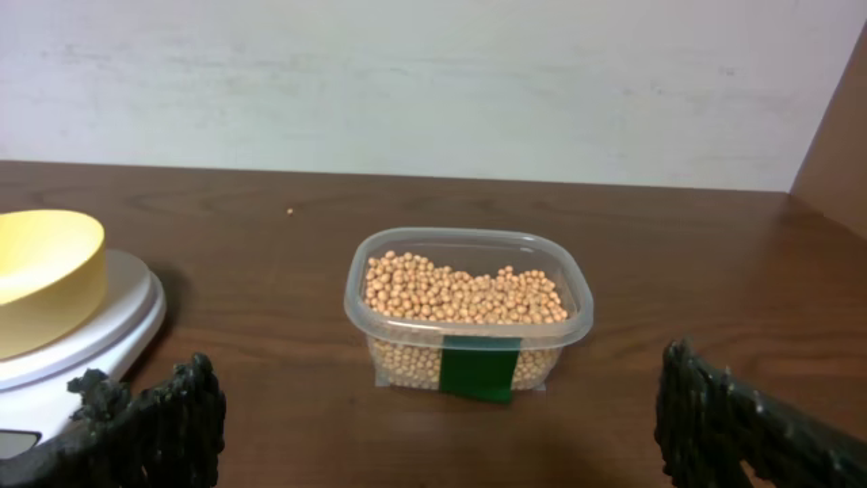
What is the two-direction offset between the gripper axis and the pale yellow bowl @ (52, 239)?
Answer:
left by 27.4 cm; down by 5.8 cm
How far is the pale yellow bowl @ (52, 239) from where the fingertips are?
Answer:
roughly 35.1 cm
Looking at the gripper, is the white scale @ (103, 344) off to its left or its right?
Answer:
left
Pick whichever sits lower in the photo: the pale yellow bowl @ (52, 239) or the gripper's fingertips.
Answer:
the gripper's fingertips
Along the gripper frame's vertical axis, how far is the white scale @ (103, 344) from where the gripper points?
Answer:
down by 10.5 cm
